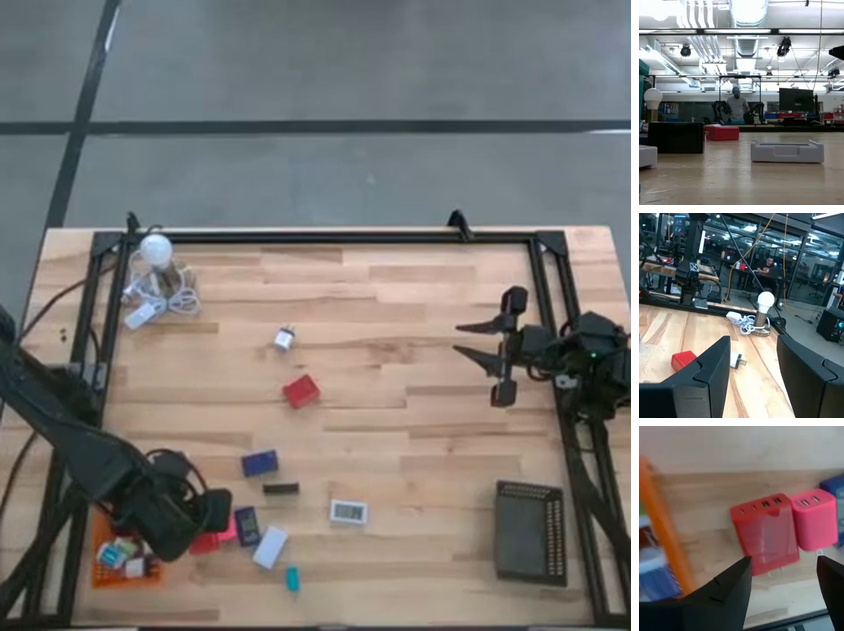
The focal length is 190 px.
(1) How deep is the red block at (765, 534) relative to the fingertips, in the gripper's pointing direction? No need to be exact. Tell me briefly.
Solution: 31 millimetres or so.
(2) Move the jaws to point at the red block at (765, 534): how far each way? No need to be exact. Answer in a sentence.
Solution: Move 13 millimetres to the left and 6 millimetres up to align with the red block at (765, 534).
